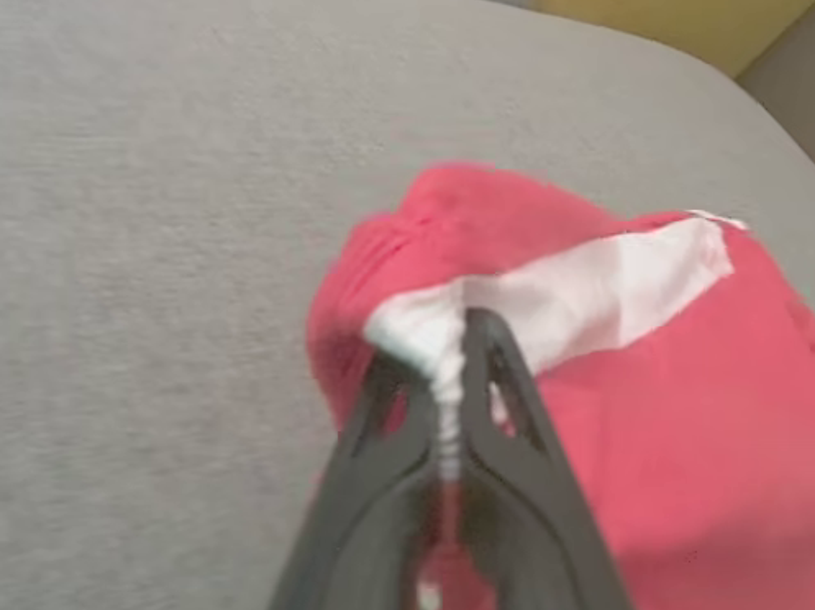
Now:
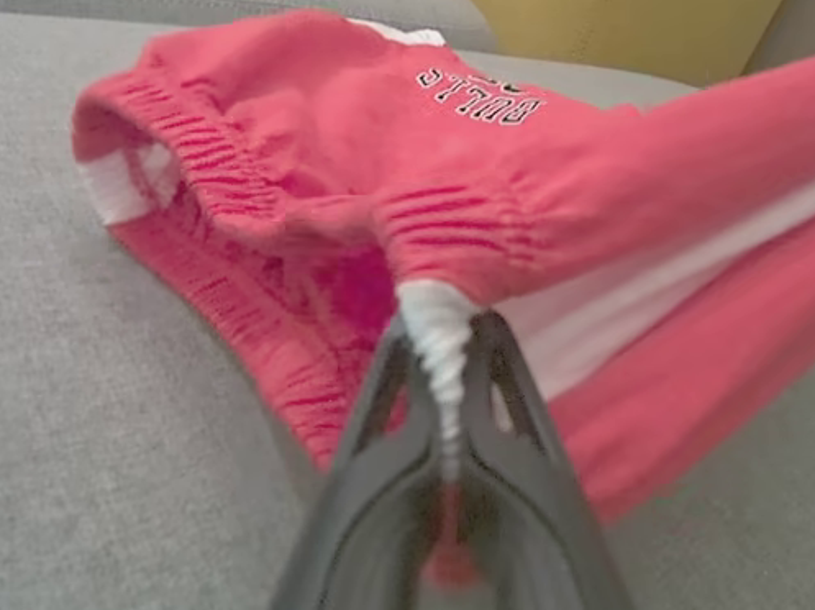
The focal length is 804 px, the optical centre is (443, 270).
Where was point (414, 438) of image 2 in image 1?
on the gripper
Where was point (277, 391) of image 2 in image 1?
hidden
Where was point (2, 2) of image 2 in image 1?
out of view
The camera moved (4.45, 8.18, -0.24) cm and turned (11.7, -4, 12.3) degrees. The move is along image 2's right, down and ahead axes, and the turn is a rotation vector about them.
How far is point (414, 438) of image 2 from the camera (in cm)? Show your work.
In image 1: it moves with the camera, so can't triangulate
Depth: about 8.1 cm
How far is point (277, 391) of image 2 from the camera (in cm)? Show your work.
In image 1: hidden, so can't triangulate
Depth: about 18.4 cm
